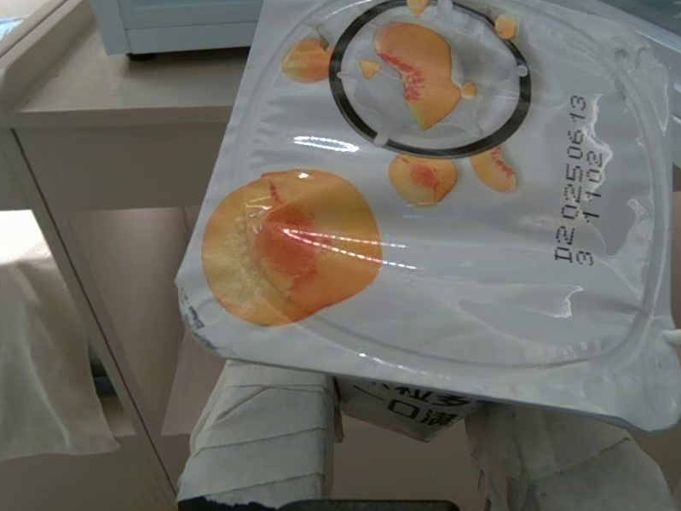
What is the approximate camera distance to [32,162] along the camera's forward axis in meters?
0.49

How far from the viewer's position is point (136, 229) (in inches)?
28.13

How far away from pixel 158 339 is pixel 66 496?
329mm

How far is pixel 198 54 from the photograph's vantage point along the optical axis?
0.52 metres

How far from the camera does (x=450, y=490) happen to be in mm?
914

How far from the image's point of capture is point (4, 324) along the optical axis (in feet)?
2.41

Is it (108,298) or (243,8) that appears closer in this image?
(243,8)

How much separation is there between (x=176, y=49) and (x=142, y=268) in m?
0.33

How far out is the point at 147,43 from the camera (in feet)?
1.61

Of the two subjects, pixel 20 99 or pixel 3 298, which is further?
pixel 3 298

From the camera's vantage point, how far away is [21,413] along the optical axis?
2.499 feet

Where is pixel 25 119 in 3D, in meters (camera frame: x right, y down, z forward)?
(-0.257, -0.111, 0.452)

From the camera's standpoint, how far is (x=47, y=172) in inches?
19.49

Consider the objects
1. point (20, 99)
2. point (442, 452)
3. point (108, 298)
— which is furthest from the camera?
point (442, 452)

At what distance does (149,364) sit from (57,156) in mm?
352

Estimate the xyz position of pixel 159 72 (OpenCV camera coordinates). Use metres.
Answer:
(-0.161, -0.163, 0.495)

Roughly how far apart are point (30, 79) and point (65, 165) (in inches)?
3.00

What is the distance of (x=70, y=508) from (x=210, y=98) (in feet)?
2.56

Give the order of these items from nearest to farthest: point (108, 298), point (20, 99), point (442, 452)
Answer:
point (20, 99) → point (108, 298) → point (442, 452)

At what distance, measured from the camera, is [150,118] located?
1.487 ft

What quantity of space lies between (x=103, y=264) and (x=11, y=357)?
0.868ft

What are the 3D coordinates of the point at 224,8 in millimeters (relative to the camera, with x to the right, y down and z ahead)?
(-101, -216, 484)
